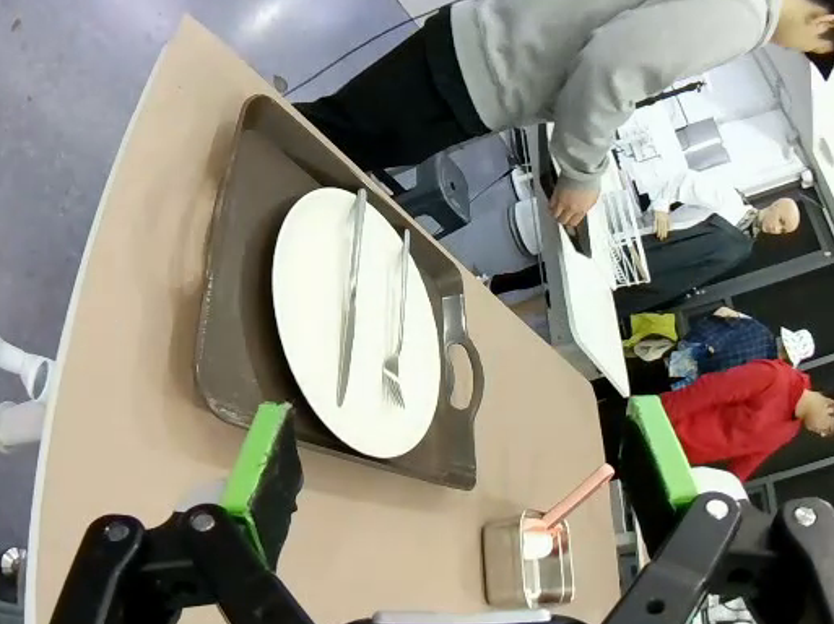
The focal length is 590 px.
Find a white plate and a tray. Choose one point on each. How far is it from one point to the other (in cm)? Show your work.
White plate: pixel (314, 241), depth ≈ 51.2 cm
Tray: pixel (278, 161), depth ≈ 52.3 cm
Offset in the image plane ≈ 8.3 cm
Depth offset = 52.3 − 51.2 = 1.1 cm
Distance = √(offset in the image plane² + depth offset²) = √(8.3² + 1.1²) = 8.4 cm
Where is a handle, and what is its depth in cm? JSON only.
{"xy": [548, 519], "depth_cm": 67.4}
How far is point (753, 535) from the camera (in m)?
0.093
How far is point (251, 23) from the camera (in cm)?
191.2
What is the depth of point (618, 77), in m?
0.889
